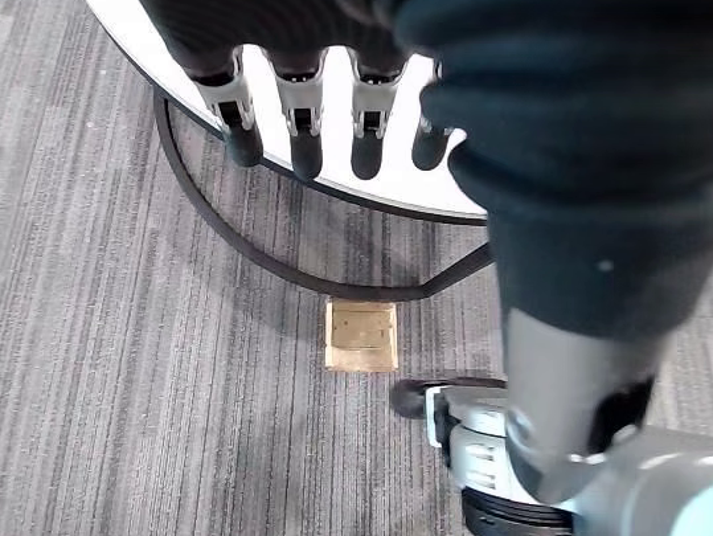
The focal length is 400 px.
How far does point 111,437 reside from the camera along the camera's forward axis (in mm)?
530

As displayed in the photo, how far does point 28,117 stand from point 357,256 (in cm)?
58.9

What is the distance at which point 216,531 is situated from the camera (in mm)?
540

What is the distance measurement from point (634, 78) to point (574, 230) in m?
0.026

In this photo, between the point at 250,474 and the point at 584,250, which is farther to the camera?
the point at 250,474

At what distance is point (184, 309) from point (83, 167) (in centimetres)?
28.6

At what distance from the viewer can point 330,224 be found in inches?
26.90

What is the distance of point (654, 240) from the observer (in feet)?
0.222

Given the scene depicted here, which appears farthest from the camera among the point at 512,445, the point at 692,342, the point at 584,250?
the point at 692,342

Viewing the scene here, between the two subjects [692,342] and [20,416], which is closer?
[20,416]

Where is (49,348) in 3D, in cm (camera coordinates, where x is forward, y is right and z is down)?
(54.5, -42.5, 11.2)

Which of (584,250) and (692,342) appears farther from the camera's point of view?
(692,342)

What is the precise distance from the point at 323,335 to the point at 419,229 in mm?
254

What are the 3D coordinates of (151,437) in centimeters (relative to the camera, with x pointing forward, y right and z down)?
(54.1, -28.1, 23.2)

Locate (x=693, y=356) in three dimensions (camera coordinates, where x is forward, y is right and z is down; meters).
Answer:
(0.706, 0.587, 0.154)

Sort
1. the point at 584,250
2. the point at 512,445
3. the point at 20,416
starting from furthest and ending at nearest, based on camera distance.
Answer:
the point at 20,416
the point at 512,445
the point at 584,250

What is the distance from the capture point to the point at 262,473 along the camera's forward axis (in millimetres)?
569

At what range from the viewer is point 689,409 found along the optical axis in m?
0.676

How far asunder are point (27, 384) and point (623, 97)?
0.695 metres

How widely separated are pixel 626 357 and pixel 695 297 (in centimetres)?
1.9

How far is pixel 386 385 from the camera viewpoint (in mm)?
633

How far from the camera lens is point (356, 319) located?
649mm

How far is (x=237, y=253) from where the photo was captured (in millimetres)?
636
